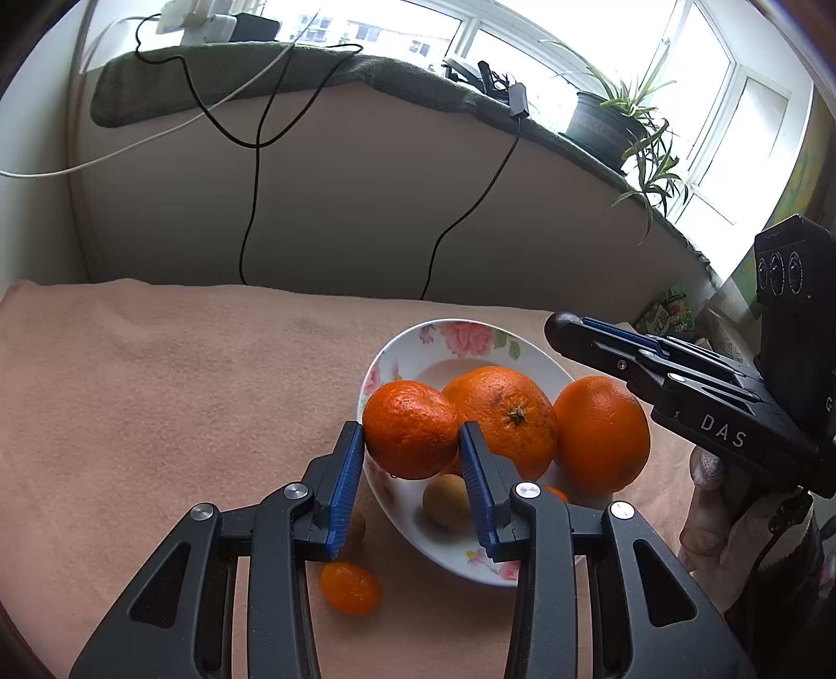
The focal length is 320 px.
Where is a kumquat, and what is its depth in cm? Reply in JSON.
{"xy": [350, 588], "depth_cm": 10.5}
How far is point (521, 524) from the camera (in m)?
0.07
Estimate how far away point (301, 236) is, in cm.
34.1
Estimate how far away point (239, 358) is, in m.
0.18
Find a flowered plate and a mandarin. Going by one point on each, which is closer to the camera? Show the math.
Flowered plate: at (413, 340), depth ≈ 20.3 cm
Mandarin: at (410, 429), depth ≈ 10.9 cm
Depths: 10.9 < 20.3
Closer: mandarin
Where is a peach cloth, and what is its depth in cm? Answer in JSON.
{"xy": [157, 392], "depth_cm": 14.4}
